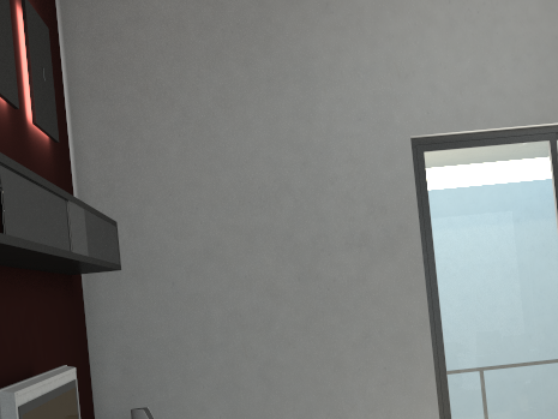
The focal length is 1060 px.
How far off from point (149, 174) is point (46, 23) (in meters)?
1.15

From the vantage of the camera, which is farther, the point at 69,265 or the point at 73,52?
the point at 73,52

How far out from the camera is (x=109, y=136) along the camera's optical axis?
707cm

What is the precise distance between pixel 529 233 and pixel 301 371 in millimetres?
1822

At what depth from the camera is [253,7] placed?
23.5ft

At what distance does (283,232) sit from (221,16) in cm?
150

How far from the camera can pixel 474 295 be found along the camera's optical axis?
23.5 ft

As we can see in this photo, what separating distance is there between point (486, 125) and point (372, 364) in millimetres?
1780

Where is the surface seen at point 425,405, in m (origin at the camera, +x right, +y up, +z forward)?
(0.97, -1.30, 6.99)

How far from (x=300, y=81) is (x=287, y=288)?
4.55 ft

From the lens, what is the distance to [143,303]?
22.9ft

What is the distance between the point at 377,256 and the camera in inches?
278

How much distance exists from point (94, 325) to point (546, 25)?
3.64 m

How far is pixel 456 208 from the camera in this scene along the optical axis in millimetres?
7208

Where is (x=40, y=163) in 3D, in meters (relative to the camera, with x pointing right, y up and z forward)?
(-1.31, 0.25, 5.92)

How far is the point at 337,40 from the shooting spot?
7174mm

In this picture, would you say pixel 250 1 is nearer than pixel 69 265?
No

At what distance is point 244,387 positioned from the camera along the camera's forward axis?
6.96m

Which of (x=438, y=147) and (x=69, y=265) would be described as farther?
(x=438, y=147)

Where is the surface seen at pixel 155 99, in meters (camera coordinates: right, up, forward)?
(-0.81, 0.73, 7.10)

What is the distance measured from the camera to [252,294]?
7.01m
